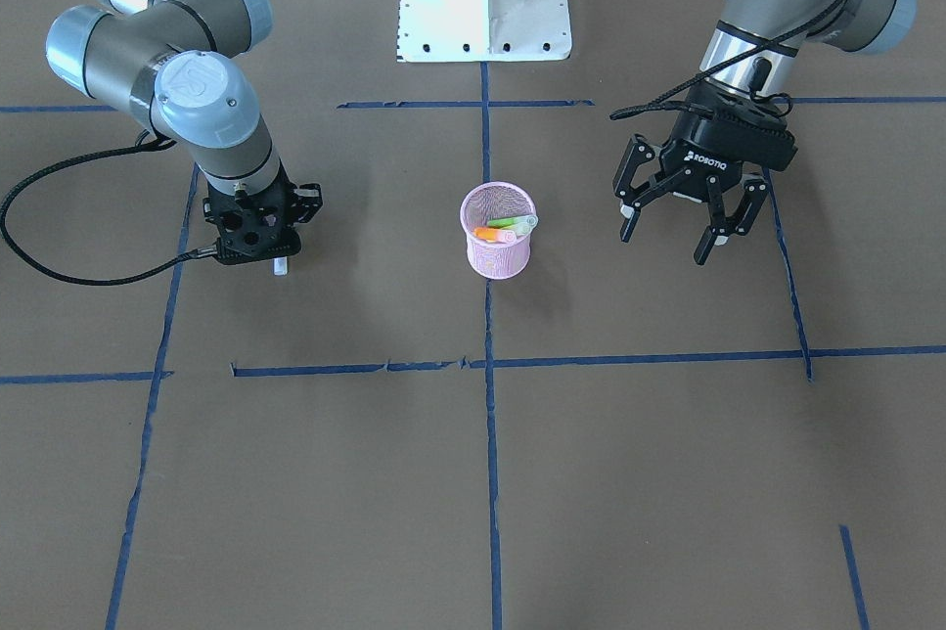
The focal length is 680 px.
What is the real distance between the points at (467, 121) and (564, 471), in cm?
50.9
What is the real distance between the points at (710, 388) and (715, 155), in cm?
33.6
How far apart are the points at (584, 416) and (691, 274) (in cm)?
24.1
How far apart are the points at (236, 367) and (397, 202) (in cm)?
29.3
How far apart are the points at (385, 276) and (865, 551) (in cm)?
65.6
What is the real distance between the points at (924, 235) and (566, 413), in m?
0.56
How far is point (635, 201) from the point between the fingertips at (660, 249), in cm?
6.7
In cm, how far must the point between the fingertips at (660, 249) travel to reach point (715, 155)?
12.2
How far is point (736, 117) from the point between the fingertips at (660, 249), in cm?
18.8
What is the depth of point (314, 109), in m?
0.98
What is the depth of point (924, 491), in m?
0.79
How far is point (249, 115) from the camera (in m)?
0.61
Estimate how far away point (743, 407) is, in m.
0.82
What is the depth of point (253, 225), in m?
0.70
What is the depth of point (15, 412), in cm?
78.6
